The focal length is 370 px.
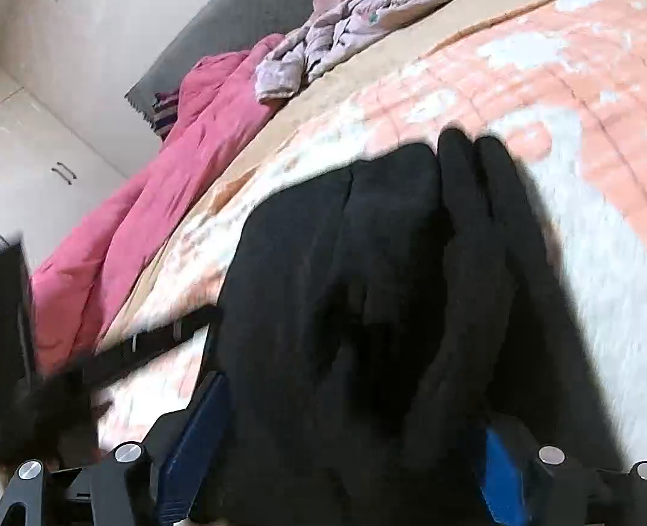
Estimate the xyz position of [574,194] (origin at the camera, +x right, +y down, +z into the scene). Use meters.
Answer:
(0.138, -0.040, 0.168)

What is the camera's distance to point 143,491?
0.200ft

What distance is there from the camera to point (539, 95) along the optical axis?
0.243 meters

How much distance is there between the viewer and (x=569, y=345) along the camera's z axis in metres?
0.117

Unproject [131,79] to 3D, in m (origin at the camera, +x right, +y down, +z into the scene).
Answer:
(-1.327, -1.284, 2.082)

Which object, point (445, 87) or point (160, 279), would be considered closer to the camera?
point (445, 87)

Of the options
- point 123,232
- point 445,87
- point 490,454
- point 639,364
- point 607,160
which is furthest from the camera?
point 123,232

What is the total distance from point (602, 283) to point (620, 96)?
166 millimetres

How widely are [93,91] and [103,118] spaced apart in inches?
9.49

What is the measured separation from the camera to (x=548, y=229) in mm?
169

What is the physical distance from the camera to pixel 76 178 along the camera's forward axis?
232.9cm

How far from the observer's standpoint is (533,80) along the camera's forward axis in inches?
10.28

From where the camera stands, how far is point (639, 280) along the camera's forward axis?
0.373 ft

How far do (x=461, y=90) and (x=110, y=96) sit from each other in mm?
2712

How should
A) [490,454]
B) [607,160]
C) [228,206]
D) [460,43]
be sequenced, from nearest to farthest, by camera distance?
1. [490,454]
2. [607,160]
3. [460,43]
4. [228,206]

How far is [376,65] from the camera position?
620mm

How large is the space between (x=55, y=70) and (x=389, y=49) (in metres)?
2.784

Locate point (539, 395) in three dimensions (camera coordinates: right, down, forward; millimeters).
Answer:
(78, 47, 111)

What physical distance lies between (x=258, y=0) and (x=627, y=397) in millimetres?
2133

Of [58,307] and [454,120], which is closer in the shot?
[454,120]

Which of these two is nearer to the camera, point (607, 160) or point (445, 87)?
point (607, 160)

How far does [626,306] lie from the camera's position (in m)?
0.112

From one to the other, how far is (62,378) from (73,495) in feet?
0.316
